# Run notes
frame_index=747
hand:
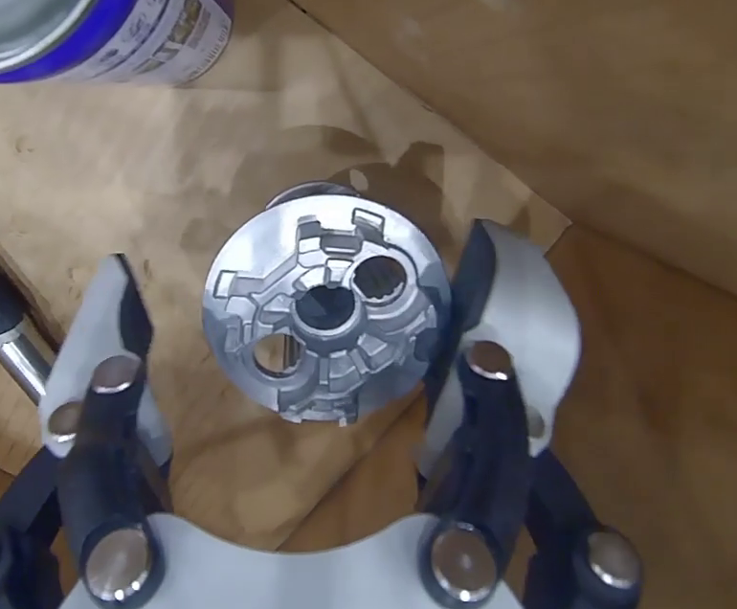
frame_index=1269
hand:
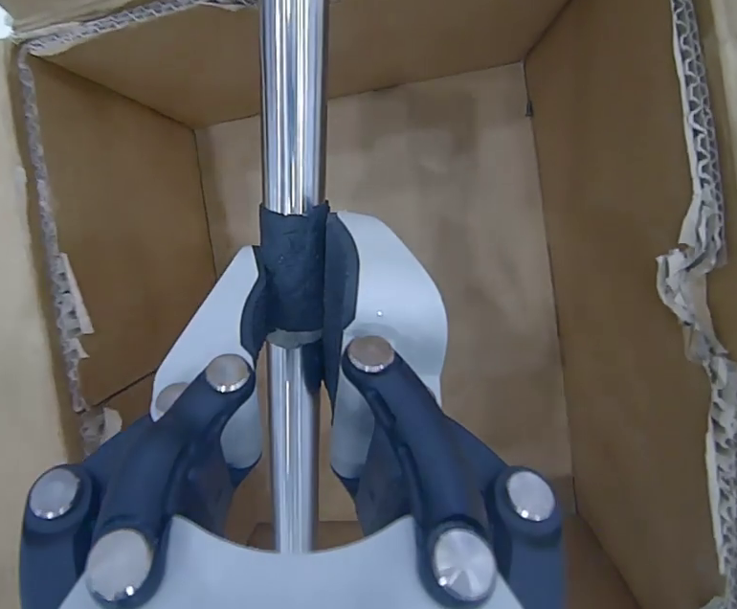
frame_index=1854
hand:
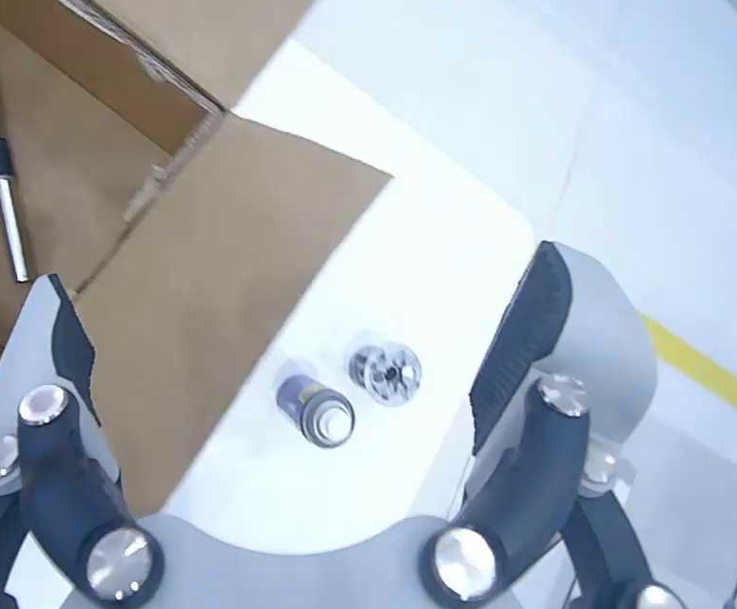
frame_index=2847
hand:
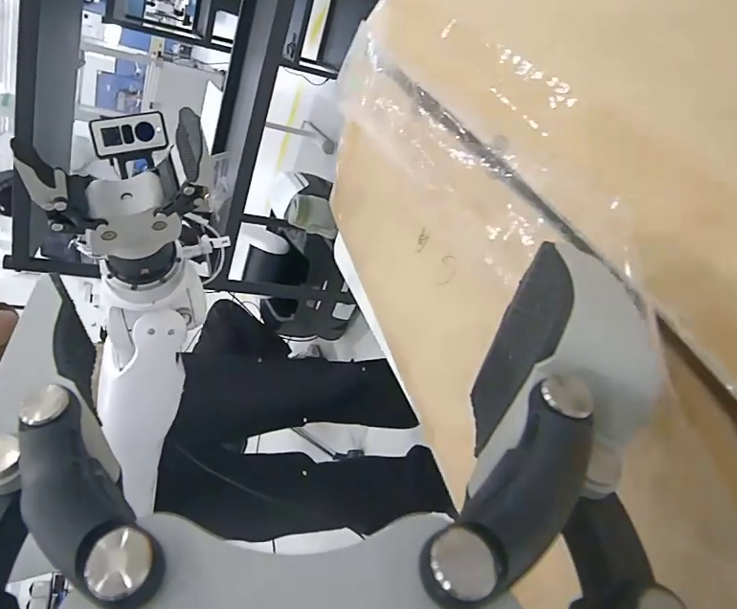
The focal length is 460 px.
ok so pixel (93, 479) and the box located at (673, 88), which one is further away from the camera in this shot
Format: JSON {"value": "box located at (673, 88)"}
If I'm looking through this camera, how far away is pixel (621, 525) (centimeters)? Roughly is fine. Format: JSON {"value_cm": 8}
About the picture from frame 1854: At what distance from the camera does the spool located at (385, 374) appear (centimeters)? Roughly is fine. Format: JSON {"value_cm": 44}
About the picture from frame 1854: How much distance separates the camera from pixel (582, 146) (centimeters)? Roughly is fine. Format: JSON {"value_cm": 135}
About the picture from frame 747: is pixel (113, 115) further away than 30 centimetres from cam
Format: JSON {"value": false}
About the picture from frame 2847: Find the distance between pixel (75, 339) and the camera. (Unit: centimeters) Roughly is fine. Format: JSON {"value_cm": 9}
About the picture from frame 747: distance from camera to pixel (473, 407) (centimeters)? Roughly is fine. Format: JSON {"value_cm": 8}
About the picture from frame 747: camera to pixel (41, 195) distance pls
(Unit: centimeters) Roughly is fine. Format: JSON {"value_cm": 14}
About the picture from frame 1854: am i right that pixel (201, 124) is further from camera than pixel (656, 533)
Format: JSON {"value": false}
